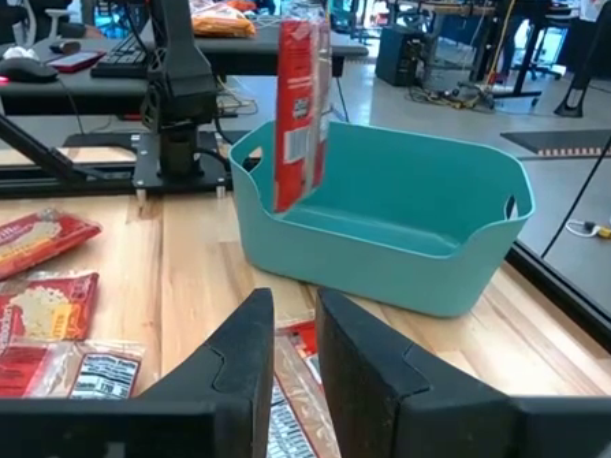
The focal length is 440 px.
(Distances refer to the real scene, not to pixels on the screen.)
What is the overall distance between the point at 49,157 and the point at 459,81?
14.482 ft

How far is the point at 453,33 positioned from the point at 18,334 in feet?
15.895

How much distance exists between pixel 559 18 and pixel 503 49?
1.577 feet

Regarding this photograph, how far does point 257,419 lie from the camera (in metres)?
0.068

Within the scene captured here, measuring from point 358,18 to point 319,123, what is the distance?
504.6 centimetres

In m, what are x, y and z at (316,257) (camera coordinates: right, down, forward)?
(0.009, 0.026, 0.413)

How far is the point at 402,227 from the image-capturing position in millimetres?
559

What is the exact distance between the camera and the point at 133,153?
677 mm

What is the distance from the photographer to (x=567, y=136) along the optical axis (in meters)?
3.572

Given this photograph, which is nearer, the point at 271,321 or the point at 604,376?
the point at 271,321

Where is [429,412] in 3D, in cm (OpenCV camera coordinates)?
(1.4, 2.1, 5.2)

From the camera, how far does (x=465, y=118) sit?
376.1 cm

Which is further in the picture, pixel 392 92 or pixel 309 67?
pixel 392 92

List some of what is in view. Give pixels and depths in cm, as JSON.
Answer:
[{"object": "bag", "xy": [298, 110], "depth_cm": 37.9}, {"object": "basket", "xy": [397, 226], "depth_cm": 56.0}]

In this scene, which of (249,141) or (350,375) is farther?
(249,141)

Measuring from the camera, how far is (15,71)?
76.6 cm

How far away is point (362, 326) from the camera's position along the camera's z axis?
0.272 ft

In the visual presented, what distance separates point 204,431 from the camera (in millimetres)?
36
